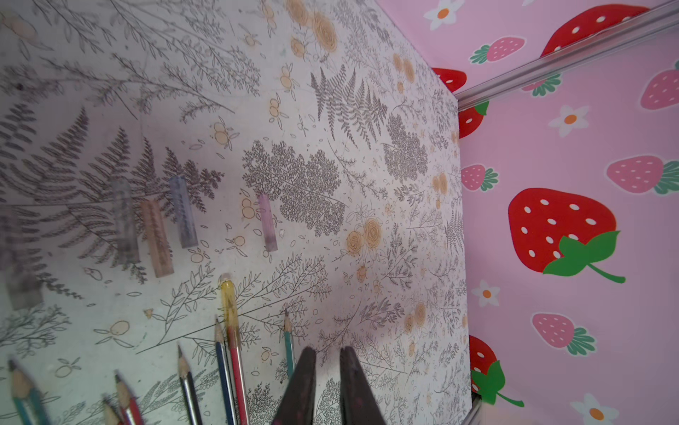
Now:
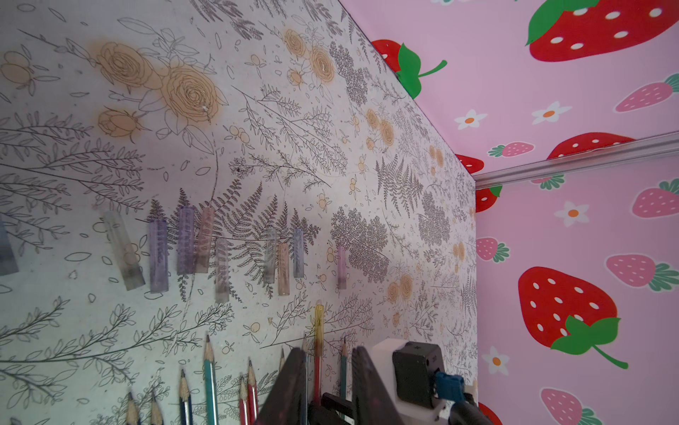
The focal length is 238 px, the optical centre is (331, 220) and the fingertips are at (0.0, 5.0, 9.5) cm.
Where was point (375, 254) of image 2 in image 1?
[323, 199]
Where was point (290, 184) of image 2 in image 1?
[152, 110]
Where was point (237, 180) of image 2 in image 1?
[22, 105]
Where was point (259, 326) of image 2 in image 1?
[127, 324]
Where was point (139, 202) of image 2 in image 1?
out of view
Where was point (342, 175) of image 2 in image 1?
[254, 94]
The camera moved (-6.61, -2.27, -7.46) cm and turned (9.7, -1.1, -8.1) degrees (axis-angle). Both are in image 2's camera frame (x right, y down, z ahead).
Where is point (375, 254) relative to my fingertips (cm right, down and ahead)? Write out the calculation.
In image 1: (323, 199)
Lens distortion: small
Without the rotation = (323, 199) rotated by (-9.7, 1.1, 8.1) degrees = (328, 239)
Shift in x = 328 − 375 = -47 px
Pixels from centre = 328 − 331 = -3 px
Depth = (focal length × move right − pixels from centre × move ahead) ÷ shift = (238 × (-6.61) − (-3) × (-7.46)) ÷ (-47) = (-1573.18 − 22.38) ÷ (-47) = -1595.56 ÷ (-47) = 33.9 cm
Right of the camera ≈ 6.3 cm
Down from the camera ≈ 4.5 cm
From the fingertips = (right, down, depth) − fingertips = (6.3, 4.5, 33.9) − (0.0, 5.0, 9.5) = (6.3, -0.5, 24.4) cm
Between the fingers? no
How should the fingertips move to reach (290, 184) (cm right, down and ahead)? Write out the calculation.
In image 1: (152, 110)
Lens distortion: small
Without the rotation = (152, 110) rotated by (-9.7, 1.1, 8.1) degrees = (184, 135)
Shift in x = 184 − 290 = -106 px
Pixels from centre = 184 − 331 = -147 px
Depth = (focal length × move right − pixels from centre × move ahead) ÷ shift = (238 × (-6.61) − (-147) × (-7.46)) ÷ (-106) = (-1573.18 − 1096.62) ÷ (-106) = -2669.8 ÷ (-106) = 25.2 cm
Right of the camera ≈ -4.3 cm
Down from the camera ≈ -3.5 cm
From the fingertips = (right, down, depth) − fingertips = (-4.3, -3.5, 25.2) − (0.0, 5.0, 9.5) = (-4.3, -8.5, 15.7) cm
Between the fingers? no
